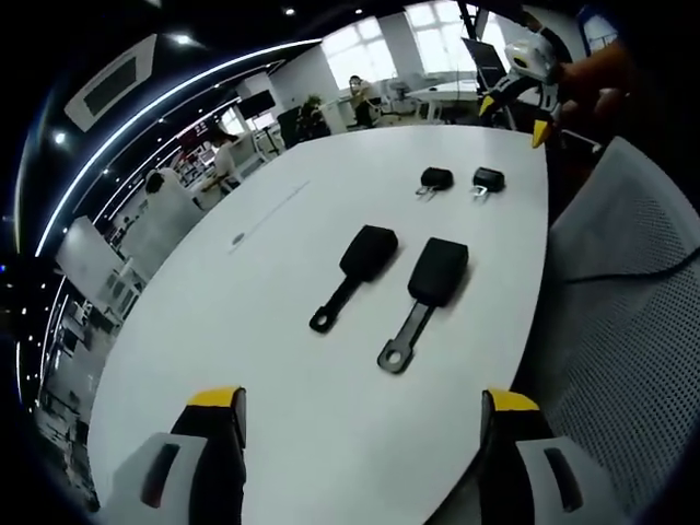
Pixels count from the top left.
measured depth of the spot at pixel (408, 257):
30 cm
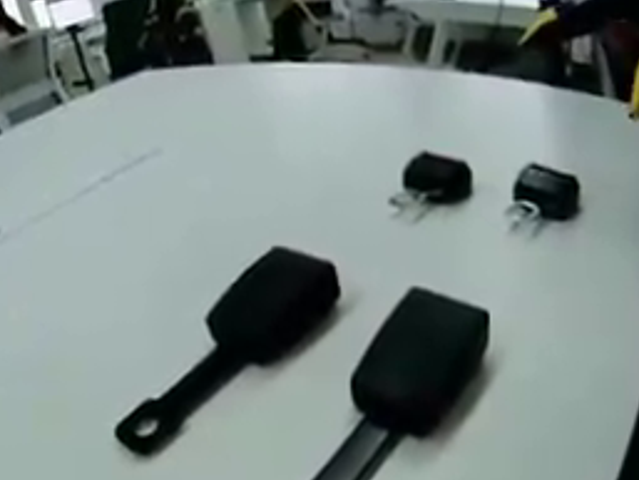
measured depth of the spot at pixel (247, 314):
29 cm
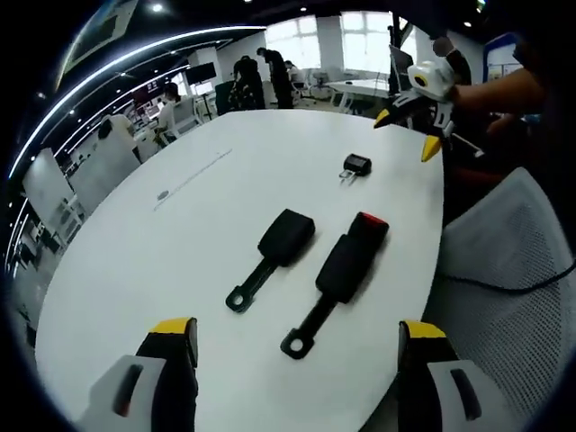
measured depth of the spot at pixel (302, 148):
47 cm
